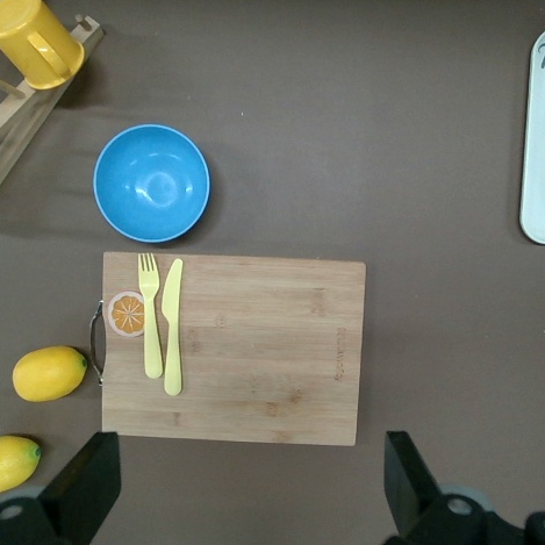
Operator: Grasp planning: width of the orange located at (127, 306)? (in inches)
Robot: 1.8 in
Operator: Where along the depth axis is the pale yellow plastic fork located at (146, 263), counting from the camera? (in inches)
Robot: 22.0 in
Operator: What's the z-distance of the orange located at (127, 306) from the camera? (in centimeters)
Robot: 56.4 cm
